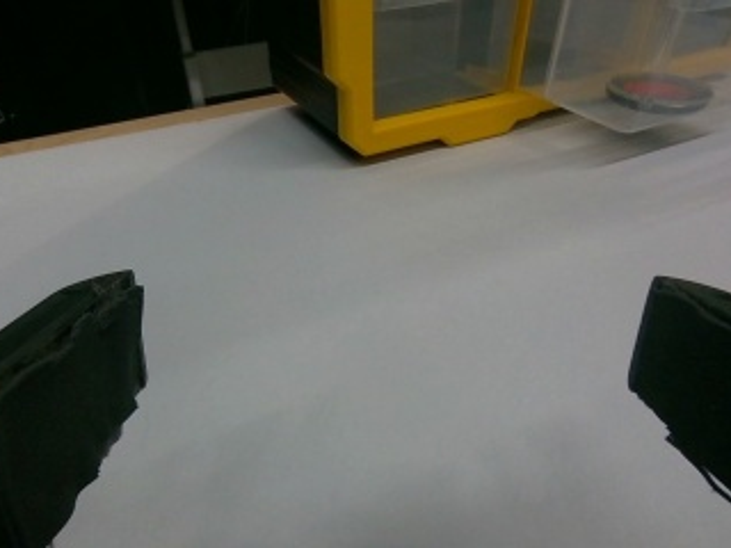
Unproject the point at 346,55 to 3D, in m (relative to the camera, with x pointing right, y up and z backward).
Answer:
(-0.011, 0.123, -0.279)

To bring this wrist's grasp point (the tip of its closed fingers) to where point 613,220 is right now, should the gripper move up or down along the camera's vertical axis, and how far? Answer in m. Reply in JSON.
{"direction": "up", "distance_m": 0.036}

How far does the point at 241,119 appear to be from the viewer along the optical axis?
1.312 feet

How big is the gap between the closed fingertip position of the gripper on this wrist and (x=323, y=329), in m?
0.10

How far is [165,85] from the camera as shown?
1.45 metres

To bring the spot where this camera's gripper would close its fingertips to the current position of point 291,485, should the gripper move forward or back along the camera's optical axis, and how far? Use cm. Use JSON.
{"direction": "forward", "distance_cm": 3.7}

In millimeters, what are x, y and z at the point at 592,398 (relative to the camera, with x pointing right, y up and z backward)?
(79, -44, -177)

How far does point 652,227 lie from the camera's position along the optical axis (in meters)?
0.27

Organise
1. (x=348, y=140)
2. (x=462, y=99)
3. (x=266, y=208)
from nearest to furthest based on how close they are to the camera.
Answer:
(x=266, y=208)
(x=348, y=140)
(x=462, y=99)

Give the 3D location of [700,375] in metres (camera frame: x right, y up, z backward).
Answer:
(0.045, -0.014, -0.068)

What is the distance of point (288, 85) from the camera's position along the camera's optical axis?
373 mm

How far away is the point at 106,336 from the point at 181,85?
5.273 ft

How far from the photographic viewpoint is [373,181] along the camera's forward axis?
310 mm

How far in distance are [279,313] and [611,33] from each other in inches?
9.71

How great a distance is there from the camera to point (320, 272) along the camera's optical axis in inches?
9.27

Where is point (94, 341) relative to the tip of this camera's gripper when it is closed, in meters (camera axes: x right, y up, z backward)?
(-0.045, -0.003, 0.040)

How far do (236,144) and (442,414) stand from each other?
26.5cm

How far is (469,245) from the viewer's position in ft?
0.83

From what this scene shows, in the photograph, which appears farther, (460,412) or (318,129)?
(318,129)

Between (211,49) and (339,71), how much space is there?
141.6 cm

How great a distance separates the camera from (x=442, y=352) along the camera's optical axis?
0.19 meters

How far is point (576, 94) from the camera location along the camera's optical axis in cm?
32.0

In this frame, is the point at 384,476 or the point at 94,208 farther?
the point at 94,208

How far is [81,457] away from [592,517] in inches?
5.35

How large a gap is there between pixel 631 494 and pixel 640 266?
0.12 m

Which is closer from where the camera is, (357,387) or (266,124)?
(357,387)

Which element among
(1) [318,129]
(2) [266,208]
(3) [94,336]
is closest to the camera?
(3) [94,336]
